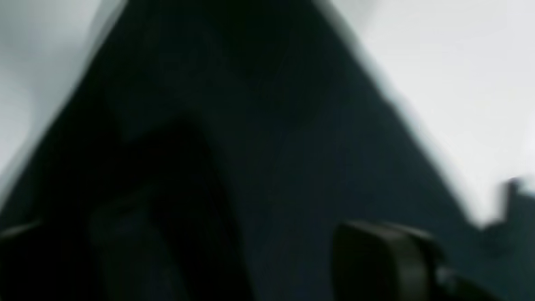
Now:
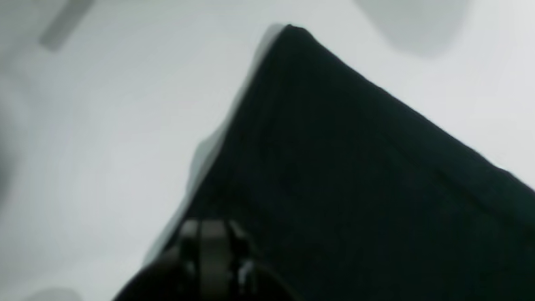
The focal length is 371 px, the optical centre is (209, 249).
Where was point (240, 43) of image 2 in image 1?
[26, 101]
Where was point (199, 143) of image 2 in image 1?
out of view
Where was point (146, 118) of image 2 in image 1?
out of view
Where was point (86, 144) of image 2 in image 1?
out of view
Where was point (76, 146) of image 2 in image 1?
out of view
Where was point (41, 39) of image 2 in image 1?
out of view
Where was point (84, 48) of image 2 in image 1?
out of view
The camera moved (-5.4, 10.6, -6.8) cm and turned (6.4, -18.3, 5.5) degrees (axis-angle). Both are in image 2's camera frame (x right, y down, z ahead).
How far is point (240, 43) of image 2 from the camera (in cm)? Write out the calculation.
Match in image 1: (26, 101)
Lens distortion: small
Without the rotation = (26, 101) rotated by (-6.4, 18.3, -5.5) degrees = (151, 169)
Shift in y = 169 - 43 = 126 px
Pixels from centre = 169 - 249 = -80 px
Depth = (focal length * move down - pixels from centre * move ahead) / shift = (371 * 10.6 - (-80) * (-6.8)) / 126 = (3932.6 - 544) / 126 = 3388.6 / 126 = 26.9 cm
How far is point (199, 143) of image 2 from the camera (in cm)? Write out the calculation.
Match in image 1: out of view, so can't triangulate
Depth ~ 23.9 cm
